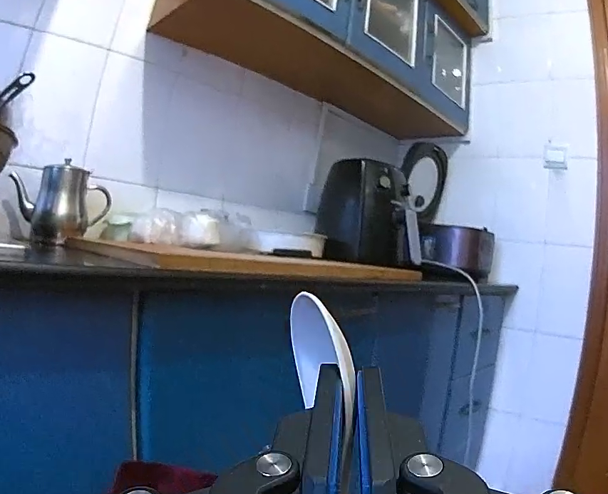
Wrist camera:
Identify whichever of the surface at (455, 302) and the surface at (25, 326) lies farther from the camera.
the surface at (455, 302)
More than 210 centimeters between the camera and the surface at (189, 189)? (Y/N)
N
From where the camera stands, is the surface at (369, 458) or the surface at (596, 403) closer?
the surface at (369, 458)
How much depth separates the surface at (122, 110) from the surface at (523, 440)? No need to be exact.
~33 centimeters
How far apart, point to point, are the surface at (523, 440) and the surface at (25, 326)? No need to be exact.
~146 centimeters
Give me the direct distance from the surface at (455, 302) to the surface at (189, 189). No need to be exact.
~72 centimeters
